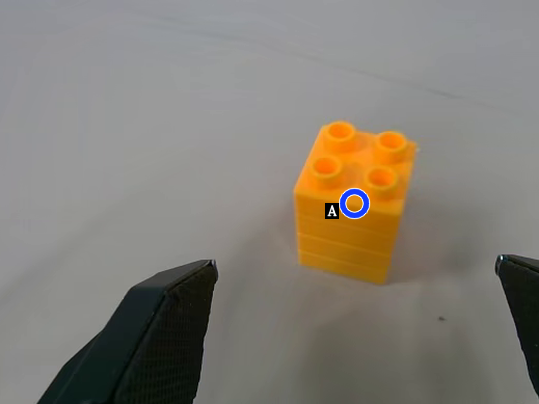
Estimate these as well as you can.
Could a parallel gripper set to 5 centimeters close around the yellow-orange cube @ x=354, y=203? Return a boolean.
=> true
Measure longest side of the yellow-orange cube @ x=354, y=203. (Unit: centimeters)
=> Around 5.0 centimeters, longest side.
